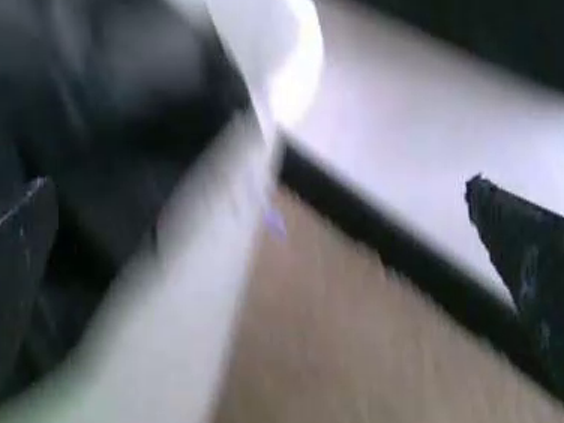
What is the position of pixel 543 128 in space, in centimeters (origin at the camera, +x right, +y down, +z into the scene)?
(22.6, -5.5, 45.9)

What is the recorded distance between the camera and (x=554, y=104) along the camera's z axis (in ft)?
1.472

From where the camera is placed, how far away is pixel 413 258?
0.574 meters

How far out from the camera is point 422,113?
516mm

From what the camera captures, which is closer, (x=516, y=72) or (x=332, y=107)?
(x=516, y=72)

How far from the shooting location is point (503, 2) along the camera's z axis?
420 mm

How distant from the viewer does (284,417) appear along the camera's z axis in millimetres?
444

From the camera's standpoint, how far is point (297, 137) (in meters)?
0.613

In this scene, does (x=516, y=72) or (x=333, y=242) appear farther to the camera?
(x=333, y=242)

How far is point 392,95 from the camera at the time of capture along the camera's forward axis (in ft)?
1.735

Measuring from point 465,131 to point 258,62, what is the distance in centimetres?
24.5

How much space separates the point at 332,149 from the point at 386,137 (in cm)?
6.9

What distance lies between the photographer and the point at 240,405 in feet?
1.439

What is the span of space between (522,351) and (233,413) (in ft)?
0.989

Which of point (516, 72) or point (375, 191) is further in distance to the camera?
point (375, 191)

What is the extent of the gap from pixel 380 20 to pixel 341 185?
17.2cm

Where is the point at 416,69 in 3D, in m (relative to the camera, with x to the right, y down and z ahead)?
(0.131, -0.106, 0.506)

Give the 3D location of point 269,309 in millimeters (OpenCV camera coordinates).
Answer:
(-15, 77, 518)

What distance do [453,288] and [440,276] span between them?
16mm

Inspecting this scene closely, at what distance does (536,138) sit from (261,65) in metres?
0.269

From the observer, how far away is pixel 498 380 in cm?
53.3
